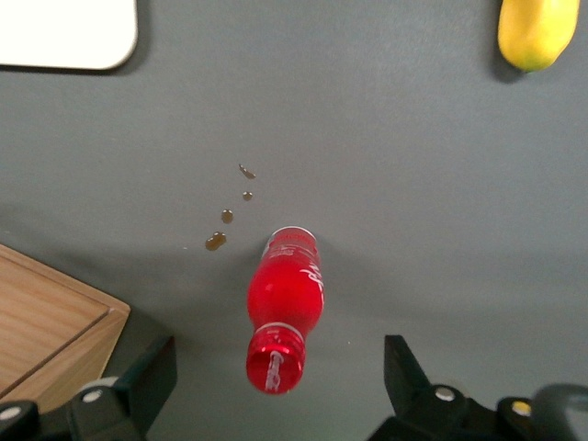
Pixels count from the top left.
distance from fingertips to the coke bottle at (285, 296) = 6 centimetres.
